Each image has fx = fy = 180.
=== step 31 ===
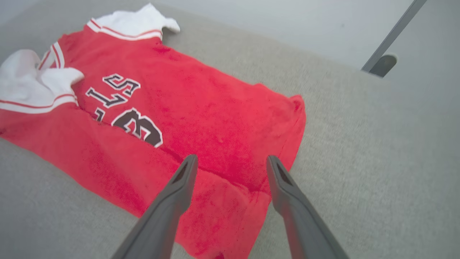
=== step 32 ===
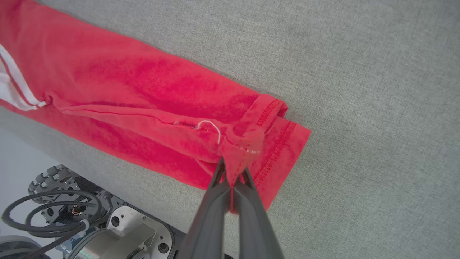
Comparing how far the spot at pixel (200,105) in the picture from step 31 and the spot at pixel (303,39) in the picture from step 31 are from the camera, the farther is the spot at pixel (303,39) in the picture from step 31.
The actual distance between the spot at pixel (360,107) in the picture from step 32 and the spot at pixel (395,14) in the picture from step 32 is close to 3.3 inches.
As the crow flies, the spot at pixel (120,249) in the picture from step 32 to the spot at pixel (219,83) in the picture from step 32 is 15.0 inches.
